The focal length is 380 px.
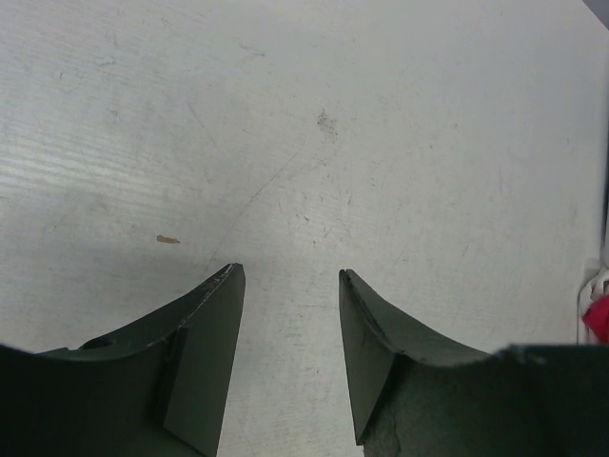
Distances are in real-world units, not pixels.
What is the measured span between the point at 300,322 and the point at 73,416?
0.683ft

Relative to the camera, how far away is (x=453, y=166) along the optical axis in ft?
1.079

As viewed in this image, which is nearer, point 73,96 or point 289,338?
point 73,96

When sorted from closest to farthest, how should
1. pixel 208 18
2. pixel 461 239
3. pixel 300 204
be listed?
pixel 208 18
pixel 300 204
pixel 461 239

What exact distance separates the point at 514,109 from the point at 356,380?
0.377 m

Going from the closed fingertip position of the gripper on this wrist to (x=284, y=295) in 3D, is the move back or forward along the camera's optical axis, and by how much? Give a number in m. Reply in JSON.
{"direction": "forward", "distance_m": 0.095}

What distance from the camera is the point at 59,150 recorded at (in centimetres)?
17.5

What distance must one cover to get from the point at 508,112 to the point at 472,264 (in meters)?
0.158

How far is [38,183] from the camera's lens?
0.171 m

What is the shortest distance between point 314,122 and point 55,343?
0.193 metres

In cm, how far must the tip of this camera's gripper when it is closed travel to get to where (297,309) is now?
10.7

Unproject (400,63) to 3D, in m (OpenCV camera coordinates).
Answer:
(0.076, -0.131, 0.288)

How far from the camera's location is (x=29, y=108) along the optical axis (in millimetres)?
168

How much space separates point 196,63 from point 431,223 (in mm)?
219

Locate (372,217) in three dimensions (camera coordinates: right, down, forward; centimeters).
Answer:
(5.3, -1.1, 28.2)

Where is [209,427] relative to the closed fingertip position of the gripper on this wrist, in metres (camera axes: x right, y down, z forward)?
(-0.021, 0.037, -0.046)

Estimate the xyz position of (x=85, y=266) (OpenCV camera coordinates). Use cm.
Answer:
(-10.7, 1.6, 18.3)

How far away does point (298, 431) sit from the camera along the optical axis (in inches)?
10.06

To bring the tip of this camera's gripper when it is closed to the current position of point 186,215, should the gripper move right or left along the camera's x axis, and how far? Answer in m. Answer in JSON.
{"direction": "left", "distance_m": 0.059}

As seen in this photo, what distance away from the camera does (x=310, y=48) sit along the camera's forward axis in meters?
0.245

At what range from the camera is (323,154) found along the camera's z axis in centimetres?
25.5

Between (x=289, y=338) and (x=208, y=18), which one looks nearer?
(x=208, y=18)

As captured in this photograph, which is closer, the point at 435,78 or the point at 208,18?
the point at 208,18

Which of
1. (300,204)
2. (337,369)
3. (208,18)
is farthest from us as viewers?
(337,369)

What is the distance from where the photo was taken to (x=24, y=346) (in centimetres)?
17.2

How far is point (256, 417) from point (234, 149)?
0.169m

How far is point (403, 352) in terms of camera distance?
6.8 cm
